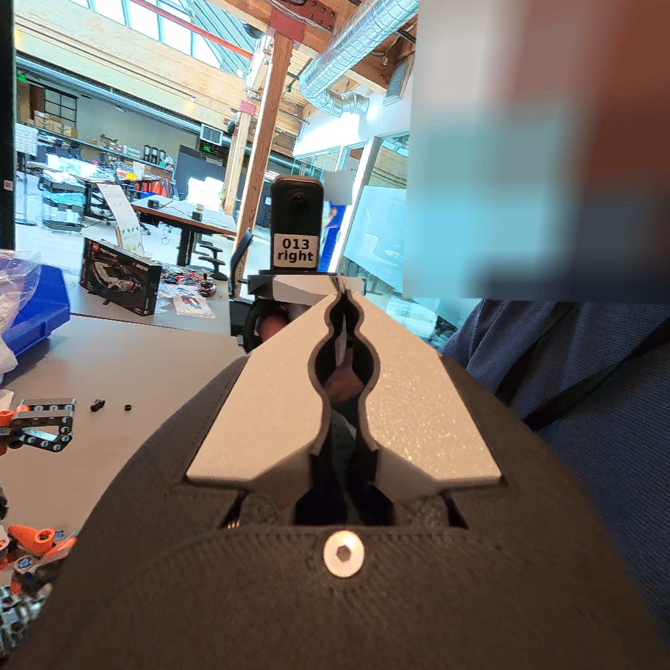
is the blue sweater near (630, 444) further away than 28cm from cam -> No
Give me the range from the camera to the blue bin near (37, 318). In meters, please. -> About 0.435m
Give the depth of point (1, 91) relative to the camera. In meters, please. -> About 1.026m
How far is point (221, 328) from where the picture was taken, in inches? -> About 70.1in
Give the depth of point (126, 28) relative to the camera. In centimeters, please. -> About 477.9cm
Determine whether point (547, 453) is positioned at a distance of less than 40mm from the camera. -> No
